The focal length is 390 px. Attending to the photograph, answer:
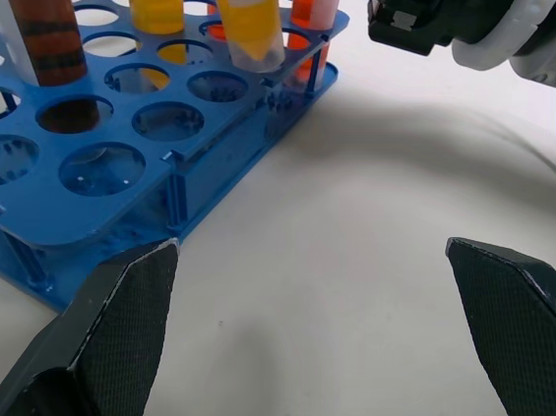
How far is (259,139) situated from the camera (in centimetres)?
21.0

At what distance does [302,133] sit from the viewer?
237 mm

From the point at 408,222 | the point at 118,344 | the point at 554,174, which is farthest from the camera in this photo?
the point at 554,174

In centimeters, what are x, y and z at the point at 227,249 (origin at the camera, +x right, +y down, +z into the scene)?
(-2.2, 1.8, 17.1)

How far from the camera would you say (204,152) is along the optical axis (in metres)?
0.167

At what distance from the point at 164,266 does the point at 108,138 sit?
0.080 meters

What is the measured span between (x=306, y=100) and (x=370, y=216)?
101mm

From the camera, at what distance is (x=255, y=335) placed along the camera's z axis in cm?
14.3

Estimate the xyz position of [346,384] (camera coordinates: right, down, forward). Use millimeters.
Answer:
(24, 62, 134)

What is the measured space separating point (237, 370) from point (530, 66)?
179 mm

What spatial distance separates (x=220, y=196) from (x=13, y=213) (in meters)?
0.091

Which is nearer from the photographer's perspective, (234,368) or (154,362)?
(154,362)

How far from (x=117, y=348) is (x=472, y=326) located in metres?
0.077

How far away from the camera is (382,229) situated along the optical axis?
18.8 cm

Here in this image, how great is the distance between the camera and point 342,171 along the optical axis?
21.6 cm

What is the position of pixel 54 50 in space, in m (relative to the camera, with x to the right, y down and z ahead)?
(-0.092, -0.065, 0.161)

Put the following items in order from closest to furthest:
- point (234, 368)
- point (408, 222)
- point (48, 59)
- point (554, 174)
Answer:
point (234, 368)
point (48, 59)
point (408, 222)
point (554, 174)

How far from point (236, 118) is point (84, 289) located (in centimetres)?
12.0

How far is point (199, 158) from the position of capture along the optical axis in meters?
0.164

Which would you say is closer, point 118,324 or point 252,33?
point 118,324

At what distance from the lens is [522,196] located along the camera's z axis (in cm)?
21.8

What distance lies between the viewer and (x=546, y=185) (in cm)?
22.8

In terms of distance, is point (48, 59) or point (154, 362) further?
point (48, 59)
